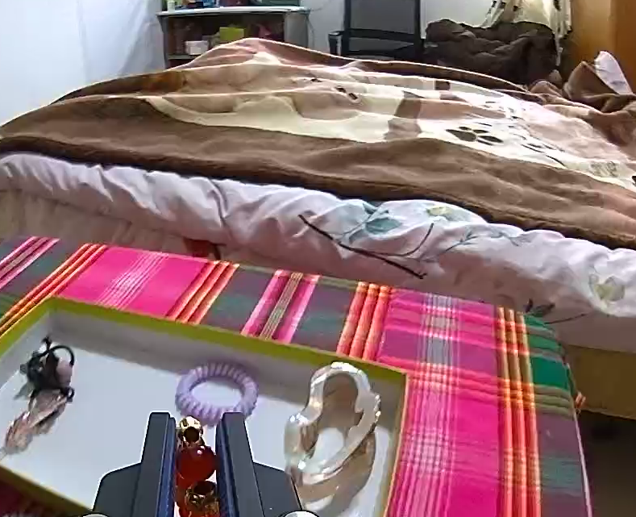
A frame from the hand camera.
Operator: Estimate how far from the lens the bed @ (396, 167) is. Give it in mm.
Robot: Maybe 873mm.
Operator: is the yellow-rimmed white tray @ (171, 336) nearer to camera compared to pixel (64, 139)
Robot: yep
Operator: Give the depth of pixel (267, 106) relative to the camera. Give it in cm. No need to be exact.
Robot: 108cm or so.
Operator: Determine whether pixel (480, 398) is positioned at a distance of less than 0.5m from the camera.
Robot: yep
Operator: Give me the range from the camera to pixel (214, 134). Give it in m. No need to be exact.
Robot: 0.94m or so.
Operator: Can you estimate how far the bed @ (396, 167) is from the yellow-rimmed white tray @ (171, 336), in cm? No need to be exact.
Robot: roughly 63cm
